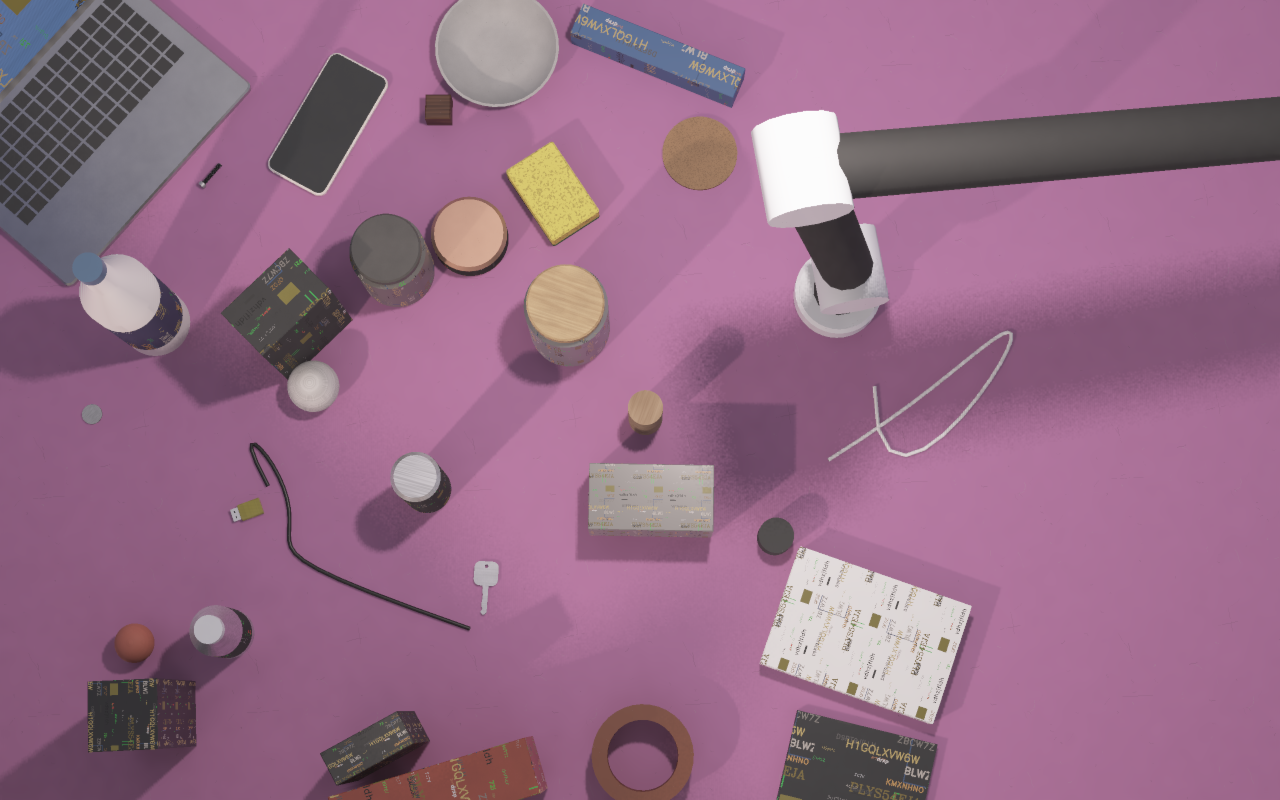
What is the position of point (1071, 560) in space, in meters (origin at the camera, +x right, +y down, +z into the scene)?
(0.476, 0.177, 2.366)

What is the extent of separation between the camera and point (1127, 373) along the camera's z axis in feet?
7.863

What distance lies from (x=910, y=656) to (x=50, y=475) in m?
0.968

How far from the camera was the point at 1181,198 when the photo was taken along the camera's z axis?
242.5 centimetres

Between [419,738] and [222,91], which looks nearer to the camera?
[419,738]

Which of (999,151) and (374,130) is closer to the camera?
(999,151)

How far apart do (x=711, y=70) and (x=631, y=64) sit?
0.096m

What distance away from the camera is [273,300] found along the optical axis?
7.334 ft

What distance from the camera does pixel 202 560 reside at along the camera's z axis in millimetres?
2368

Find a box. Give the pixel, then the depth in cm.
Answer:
[287,314], 223.3 cm

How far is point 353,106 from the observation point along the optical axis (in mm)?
2434

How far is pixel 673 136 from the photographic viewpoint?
243.3cm

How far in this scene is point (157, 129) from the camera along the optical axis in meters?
2.427

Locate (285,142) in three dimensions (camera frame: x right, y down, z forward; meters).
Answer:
(-0.401, -0.291, 2.428)

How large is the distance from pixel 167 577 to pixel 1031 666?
0.954 meters

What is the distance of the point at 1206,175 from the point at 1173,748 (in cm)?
64.3

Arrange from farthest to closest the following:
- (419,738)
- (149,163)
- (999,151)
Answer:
(149,163) → (419,738) → (999,151)

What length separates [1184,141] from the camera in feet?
6.037
